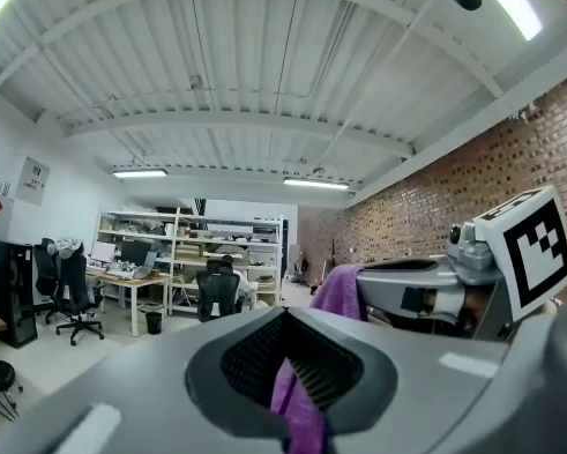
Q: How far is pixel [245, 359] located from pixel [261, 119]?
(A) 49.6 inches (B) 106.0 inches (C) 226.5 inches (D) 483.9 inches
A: (B)
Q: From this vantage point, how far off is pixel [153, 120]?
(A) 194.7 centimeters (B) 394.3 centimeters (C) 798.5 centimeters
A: (A)
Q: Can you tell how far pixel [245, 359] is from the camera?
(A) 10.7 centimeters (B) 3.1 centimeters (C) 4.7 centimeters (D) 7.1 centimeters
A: (D)
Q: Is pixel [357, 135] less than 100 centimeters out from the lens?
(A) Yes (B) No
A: (B)
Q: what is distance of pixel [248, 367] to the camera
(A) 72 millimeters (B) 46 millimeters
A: (A)
